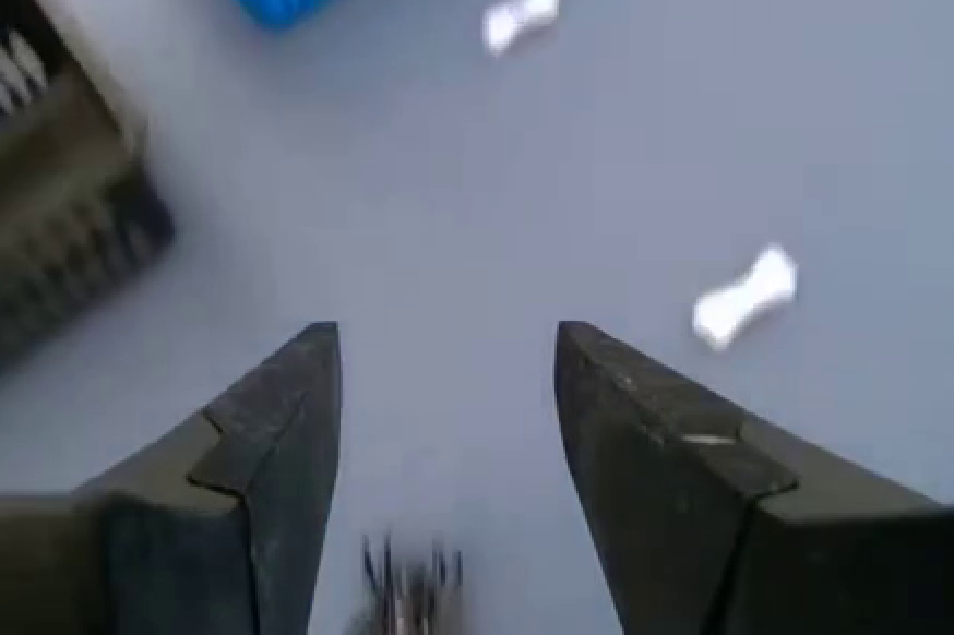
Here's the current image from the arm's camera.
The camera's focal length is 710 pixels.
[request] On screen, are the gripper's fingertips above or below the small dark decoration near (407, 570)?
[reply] above
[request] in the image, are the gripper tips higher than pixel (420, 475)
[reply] yes
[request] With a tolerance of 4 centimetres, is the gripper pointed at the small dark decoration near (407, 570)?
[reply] no
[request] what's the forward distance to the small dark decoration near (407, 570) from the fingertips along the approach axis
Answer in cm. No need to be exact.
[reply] ~3 centimetres
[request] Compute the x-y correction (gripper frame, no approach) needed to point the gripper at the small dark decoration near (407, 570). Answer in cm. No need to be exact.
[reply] left 1 centimetre and down 7 centimetres
